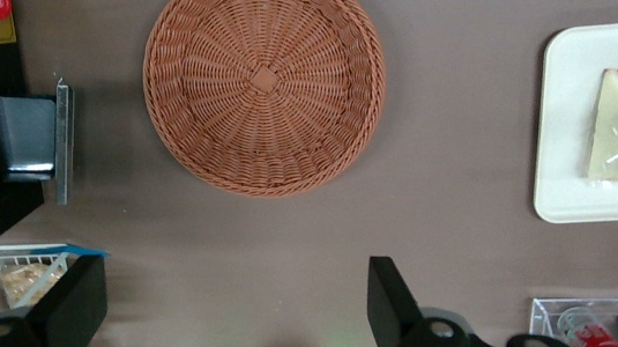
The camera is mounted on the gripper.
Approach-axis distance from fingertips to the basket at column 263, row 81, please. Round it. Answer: Something like 43 centimeters.
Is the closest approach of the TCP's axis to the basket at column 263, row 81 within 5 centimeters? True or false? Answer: True
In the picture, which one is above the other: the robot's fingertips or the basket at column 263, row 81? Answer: The basket at column 263, row 81 appears above the robot's fingertips in the picture.
